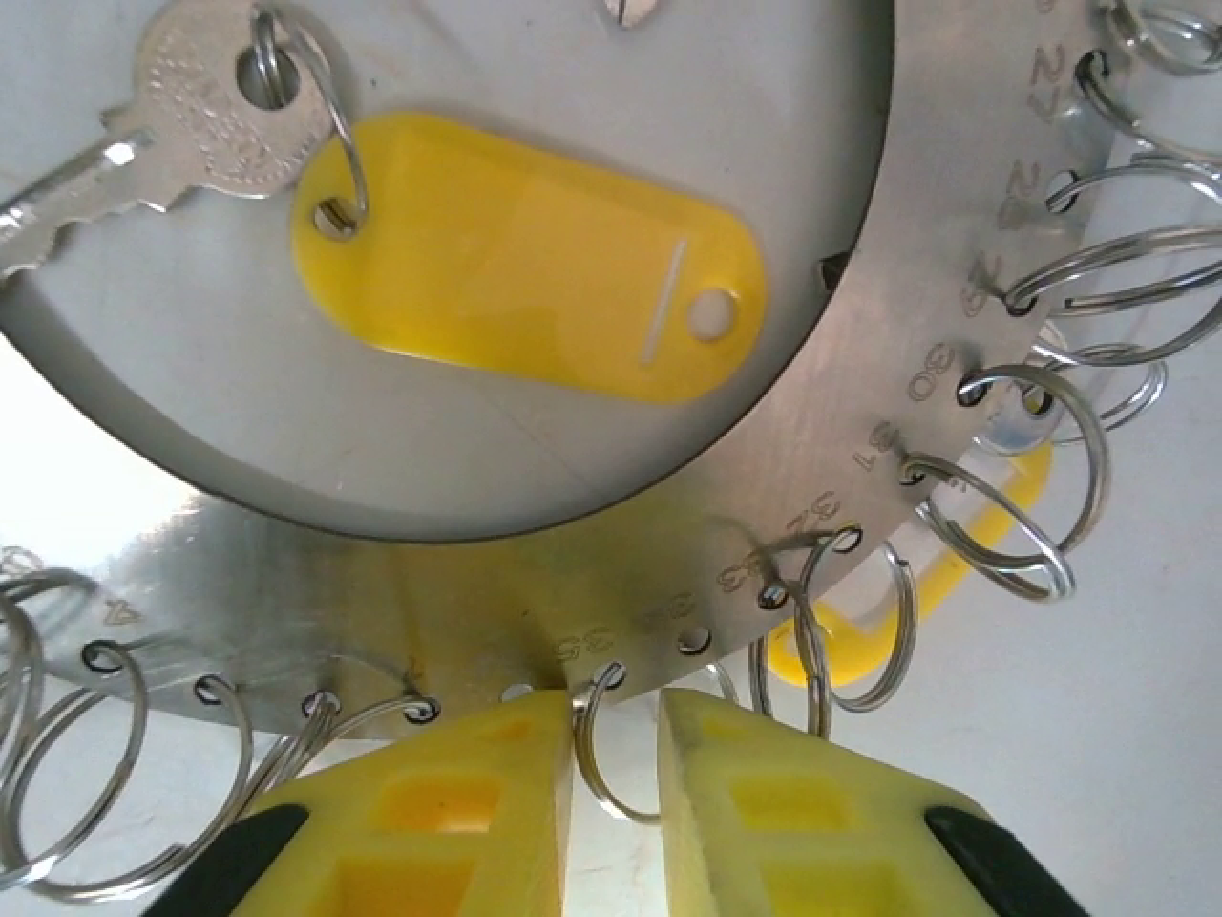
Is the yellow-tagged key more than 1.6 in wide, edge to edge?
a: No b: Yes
a
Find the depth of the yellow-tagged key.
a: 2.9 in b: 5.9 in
a
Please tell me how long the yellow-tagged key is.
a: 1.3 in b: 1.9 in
b
